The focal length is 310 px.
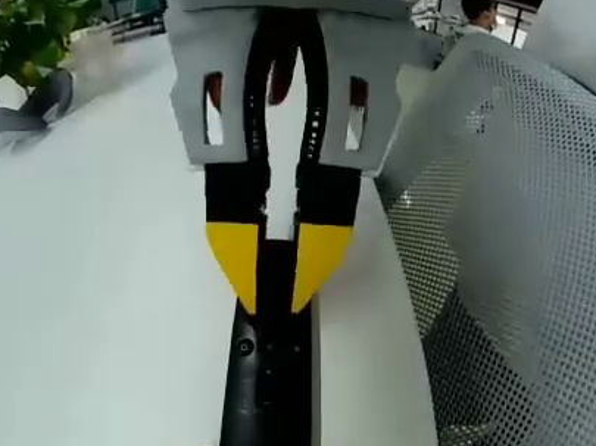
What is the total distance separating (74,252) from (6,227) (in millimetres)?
123

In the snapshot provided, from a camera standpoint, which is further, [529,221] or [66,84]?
[66,84]

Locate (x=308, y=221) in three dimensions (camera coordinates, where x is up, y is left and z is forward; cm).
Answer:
(0.1, -0.4, 12.9)

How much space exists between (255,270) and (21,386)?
16.2 centimetres

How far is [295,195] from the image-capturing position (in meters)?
0.24

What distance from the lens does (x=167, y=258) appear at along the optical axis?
18.8 centimetres

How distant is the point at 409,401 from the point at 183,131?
0.531 feet

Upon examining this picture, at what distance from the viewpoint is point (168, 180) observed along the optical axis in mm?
250

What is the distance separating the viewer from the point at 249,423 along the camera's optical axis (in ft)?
0.38

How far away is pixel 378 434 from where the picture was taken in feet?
0.39

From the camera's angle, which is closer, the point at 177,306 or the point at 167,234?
the point at 177,306

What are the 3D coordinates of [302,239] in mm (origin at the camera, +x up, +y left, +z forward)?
(-7, -2, 132)

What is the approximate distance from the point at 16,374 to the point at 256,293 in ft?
0.53

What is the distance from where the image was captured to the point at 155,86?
0.46m

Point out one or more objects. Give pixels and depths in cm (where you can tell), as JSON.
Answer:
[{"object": "slim black plastic remote control", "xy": [268, 412], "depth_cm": 12.0}, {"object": "potted plant", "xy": [18, 44]}, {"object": "white counter", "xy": [47, 346], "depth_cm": 13.2}]

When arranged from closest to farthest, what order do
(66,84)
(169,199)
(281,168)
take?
(169,199)
(281,168)
(66,84)

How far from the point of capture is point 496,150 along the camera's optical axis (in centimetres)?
19.0

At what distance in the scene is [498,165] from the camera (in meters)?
0.19
